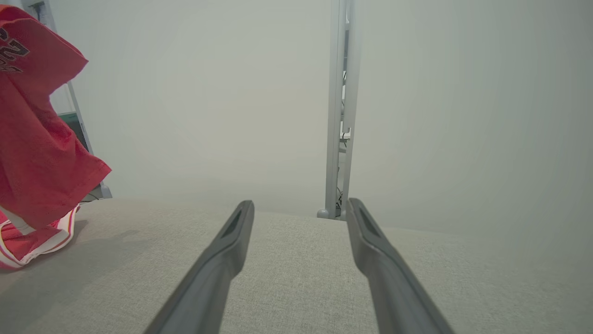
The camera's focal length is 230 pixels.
The surface at (x=452, y=81) lies at a distance from the surface at (x=230, y=262) of about 637 mm.
The surface at (x=343, y=49) sits 559 mm from the camera.
In this photo, of the surface at (x=230, y=262) and the surface at (x=430, y=161), the more distant one is the surface at (x=430, y=161).
From the lens, the surface at (x=260, y=53) is about 608 mm away.
The surface at (x=526, y=96) is at a depth of 477 mm.
The distance between the lens and the surface at (x=452, y=81) is 512 mm.
